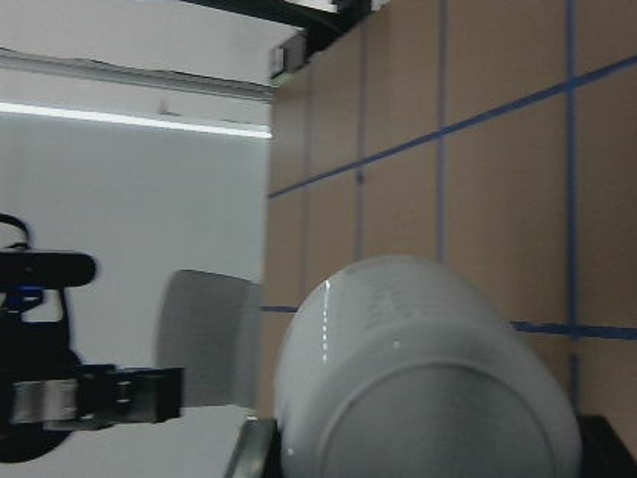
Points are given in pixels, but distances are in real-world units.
**Question:** So how far is point (x=32, y=291) from point (x=585, y=256)? Answer in a sentence.
**Answer:** From point (x=32, y=291) to point (x=585, y=256) it is 0.470 meters.

**Question:** Find the distance between point (x=32, y=291) and the camera. Answer in a sentence.
**Answer:** Point (x=32, y=291) is at a depth of 0.460 meters.

**Question:** What distance separates point (x=568, y=301) from the camera? Answer in a sentence.
**Answer:** Point (x=568, y=301) lies at roughly 0.673 meters from the camera.

**Question:** Compute the depth of point (x=585, y=256) in camera coordinates. Answer in a sentence.
**Answer:** The camera is separated from point (x=585, y=256) by 0.654 meters.

**Question:** is point (x=385, y=54) behind point (x=463, y=75) depth-wise
**Answer:** yes

